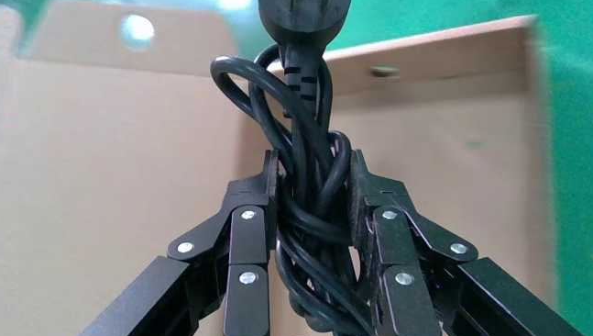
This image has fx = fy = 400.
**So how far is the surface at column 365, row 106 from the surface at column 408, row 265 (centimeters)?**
19.7 cm

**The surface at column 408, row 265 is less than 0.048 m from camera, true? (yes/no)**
no

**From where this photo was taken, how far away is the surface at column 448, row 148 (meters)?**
0.243 m

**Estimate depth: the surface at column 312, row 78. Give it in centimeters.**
15.4 cm

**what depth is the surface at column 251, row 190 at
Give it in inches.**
5.3 in

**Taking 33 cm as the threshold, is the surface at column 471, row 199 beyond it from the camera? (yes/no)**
no

